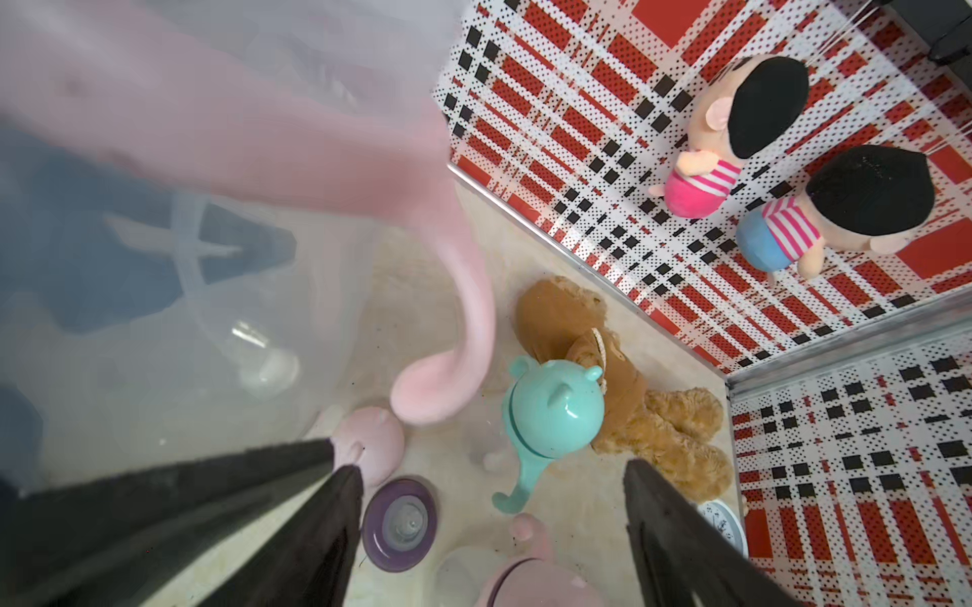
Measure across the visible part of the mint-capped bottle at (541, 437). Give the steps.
Physical size: about 6.6 cm
Edge pixels: (506, 433), (589, 443)
Apparent size = sqrt((589 - 506)^2 + (443 - 433)^2) = 84 px
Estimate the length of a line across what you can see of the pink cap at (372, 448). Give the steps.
Physical size: about 6.5 cm
Edge pixels: (340, 422), (397, 468)
Apparent size = sqrt((397 - 340)^2 + (468 - 422)^2) = 73 px
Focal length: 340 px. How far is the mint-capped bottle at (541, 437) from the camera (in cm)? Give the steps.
Distance = focal length * physical size / apparent size = 340 * 6.6 / 84 = 26.7 cm
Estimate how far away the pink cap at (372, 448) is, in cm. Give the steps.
Distance = focal length * physical size / apparent size = 340 * 6.5 / 73 = 30.3 cm
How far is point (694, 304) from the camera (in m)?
0.66
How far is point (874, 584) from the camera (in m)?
0.43
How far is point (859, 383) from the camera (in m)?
0.55
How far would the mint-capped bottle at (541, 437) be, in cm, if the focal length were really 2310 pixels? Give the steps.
Distance = focal length * physical size / apparent size = 2310 * 6.6 / 84 = 181.5 cm
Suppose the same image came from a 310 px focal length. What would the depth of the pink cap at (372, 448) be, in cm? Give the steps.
Distance = focal length * physical size / apparent size = 310 * 6.5 / 73 = 27.6 cm
